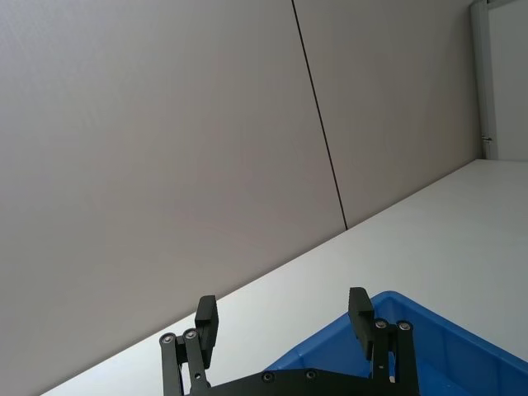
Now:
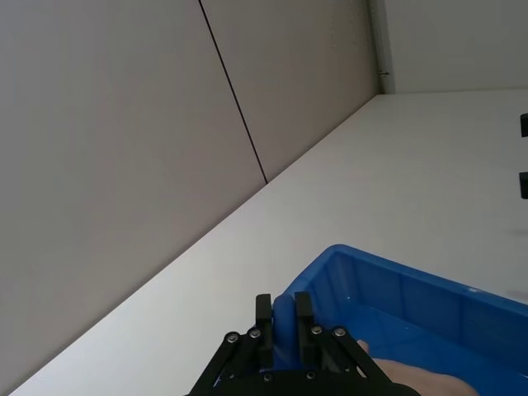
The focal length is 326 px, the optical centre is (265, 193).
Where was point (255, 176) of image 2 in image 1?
[336, 222]
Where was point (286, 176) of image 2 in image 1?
[366, 226]
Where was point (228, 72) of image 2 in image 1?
[325, 128]
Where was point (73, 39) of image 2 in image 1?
[210, 97]
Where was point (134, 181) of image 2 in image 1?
[233, 208]
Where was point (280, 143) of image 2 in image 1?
[365, 195]
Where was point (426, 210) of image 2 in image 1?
[502, 282]
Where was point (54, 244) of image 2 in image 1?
[167, 246]
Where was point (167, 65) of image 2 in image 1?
[275, 119]
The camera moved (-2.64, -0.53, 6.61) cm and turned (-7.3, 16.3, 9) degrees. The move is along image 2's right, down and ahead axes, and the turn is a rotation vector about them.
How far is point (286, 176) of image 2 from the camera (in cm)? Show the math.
Match in image 1: (366, 226)
Lens distortion: small
With the camera's turn undone = (366, 226) rotated by (7.3, -16.3, -9) degrees = (271, 175)
Parallax in x = 271 - 286 = -15 px
Pixels from centre = 271 - 265 = 6 px
Depth = (focal length · move right - pixels from centre · move ahead) / parallax = (326 · (-2.64) - 6 · 6.61) / (-15) = (-860.64 - 39.66) / (-15) = -900.3 / (-15) = 60.0 cm
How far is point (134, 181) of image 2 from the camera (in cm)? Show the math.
Match in image 1: (233, 208)
Lens distortion: small
With the camera's turn undone = (233, 208) rotated by (7.3, -16.3, -9) degrees = (134, 179)
Parallax in y = 179 - 181 = -2 px, too small to triangulate
Depth by eye ≈ 43.2 cm
